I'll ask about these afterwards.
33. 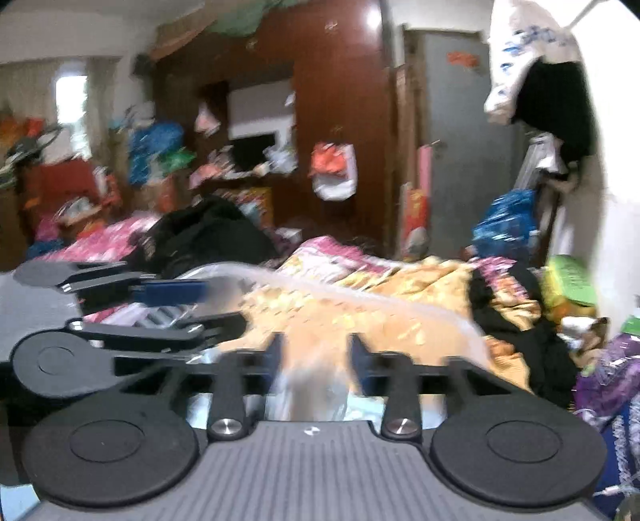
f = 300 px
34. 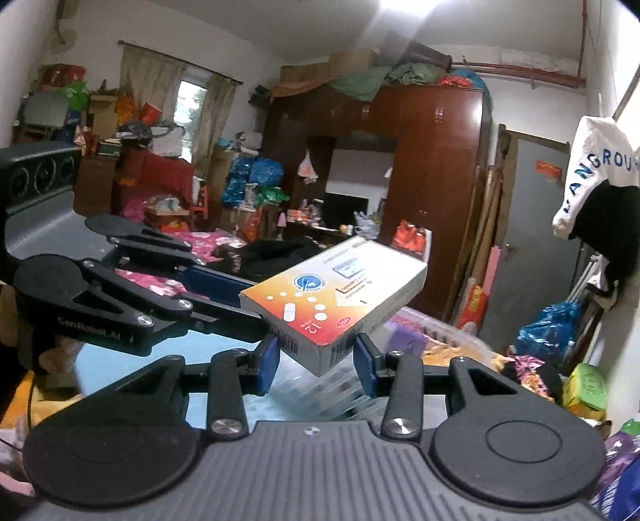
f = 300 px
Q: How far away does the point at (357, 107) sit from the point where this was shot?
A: about 2.70 m
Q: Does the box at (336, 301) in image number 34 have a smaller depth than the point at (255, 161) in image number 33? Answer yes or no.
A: yes
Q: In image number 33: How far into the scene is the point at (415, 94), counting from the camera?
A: about 2.14 m
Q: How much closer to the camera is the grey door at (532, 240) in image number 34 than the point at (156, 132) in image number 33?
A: 0.44 m
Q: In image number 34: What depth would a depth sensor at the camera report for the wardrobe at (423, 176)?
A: about 2.37 m
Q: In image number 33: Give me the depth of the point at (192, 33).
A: about 2.20 m
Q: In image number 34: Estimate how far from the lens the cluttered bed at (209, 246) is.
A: about 2.01 m
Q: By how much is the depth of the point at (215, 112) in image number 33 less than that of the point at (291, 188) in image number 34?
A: 0.53 m
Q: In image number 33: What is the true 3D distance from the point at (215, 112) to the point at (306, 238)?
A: about 1.74 m
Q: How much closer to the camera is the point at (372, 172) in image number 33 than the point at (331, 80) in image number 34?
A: 0.64 m
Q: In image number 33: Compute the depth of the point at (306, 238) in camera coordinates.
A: about 2.63 m
